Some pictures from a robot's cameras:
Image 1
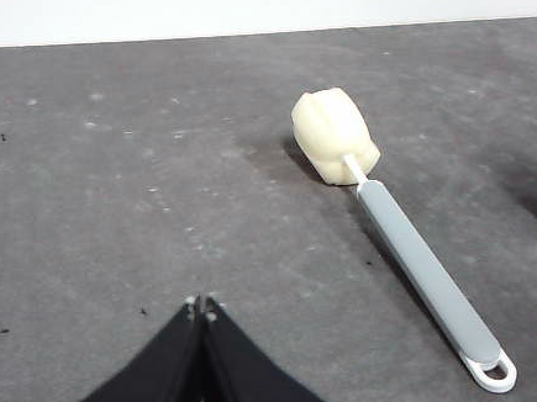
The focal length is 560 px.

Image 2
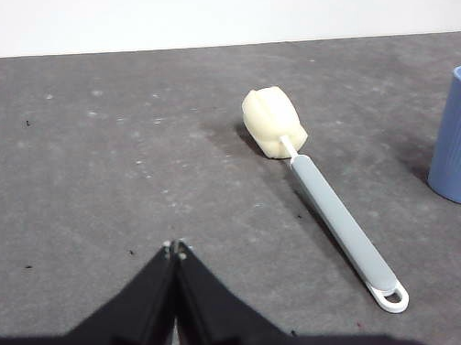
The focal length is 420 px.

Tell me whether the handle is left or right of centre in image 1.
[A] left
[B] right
[B] right
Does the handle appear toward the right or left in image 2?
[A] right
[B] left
[A] right
